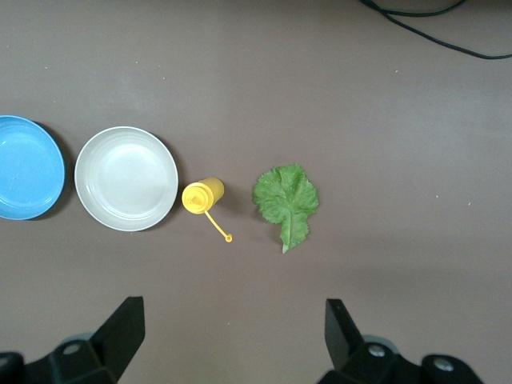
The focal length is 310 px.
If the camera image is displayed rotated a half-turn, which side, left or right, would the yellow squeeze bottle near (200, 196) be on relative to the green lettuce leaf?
right
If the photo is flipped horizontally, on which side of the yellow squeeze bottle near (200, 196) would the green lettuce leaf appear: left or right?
left
